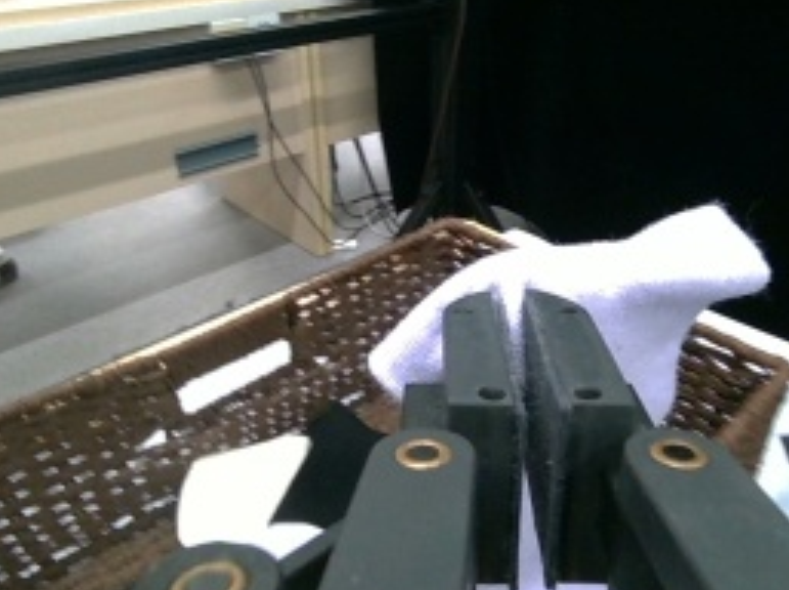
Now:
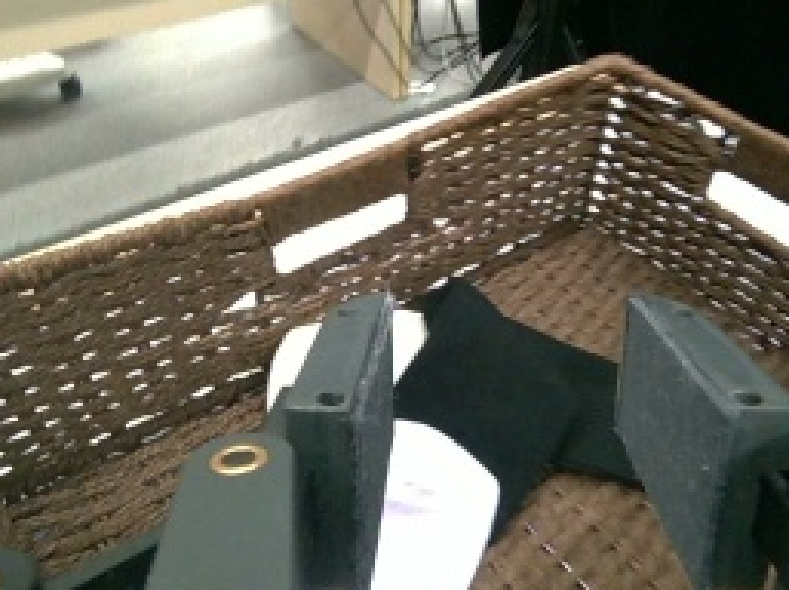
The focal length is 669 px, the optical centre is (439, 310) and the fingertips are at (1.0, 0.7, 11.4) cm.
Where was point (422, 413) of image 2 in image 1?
[304, 515]
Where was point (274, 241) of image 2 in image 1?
[178, 386]
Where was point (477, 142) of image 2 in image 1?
[344, 294]
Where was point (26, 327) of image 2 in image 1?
out of view
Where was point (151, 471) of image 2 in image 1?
out of view
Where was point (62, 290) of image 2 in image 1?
[1, 439]
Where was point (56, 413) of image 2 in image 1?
out of view
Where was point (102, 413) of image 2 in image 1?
[33, 545]
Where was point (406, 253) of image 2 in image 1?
[294, 388]
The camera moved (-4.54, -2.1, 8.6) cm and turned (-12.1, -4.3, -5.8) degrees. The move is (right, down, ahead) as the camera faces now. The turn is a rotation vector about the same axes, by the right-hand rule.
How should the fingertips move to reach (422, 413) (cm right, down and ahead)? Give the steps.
Same point in image 1: (304, 515)
Lens distortion: small
Without the rotation = (304, 515) rotated by (12.1, 4.3, 5.8) degrees = (348, 355)
Disparity in x = 348 - 422 = -74 px
Pixels from centre = 348 - 439 = -91 px
Depth = (focal length * move right - pixels from centre * move ahead) / disparity = (669 * (-4.54) - (-91) * 8.6) / (-74) = (-3037.26 - (-782.6)) / (-74) = -2254.66 / (-74) = 30.5 cm
Right of the camera = (x - centre x) * depth / focal length = (422 - 439) * 30.5 / 669 = -0.8 cm
Down from the camera = (y - centre y) * depth / focal length = (413 - 310) * 30.5 / 669 = 4.7 cm
Offset = (right, down, depth) - fingertips = (-0.8, 4.7, 30.5) - (1.0, 0.7, 11.4) = (-1.8, 4.0, 19.1) cm
If I closed now, would that point be between the fingertips? no
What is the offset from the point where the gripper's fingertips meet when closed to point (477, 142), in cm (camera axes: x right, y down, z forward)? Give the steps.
Same point in image 1: (344, 294)
Lens distortion: small
Without the rotation = (344, 294) rotated by (12.1, 4.3, 5.8) degrees = (402, 143)
Disparity in x = 402 - 477 = -75 px
Pixels from centre = 402 - 439 = -37 px
Depth = (focal length * move right - pixels from centre * move ahead) / disparity = (669 * (-4.54) - (-37) * 8.6) / (-75) = (-3037.26 - (-318.2)) / (-75) = -2719.06 / (-75) = 36.3 cm
Right of the camera = (x - centre x) * depth / focal length = (477 - 439) * 36.3 / 669 = 2.1 cm
Down from the camera = (y - centre y) * depth / focal length = (142 - 310) * 36.3 / 669 = -9.1 cm
Offset = (right, down, depth) - fingertips = (2.1, -9.1, 36.3) - (1.0, 0.7, 11.4) = (1.1, -9.8, 24.9) cm
If I closed now, would that point be between the fingertips? no
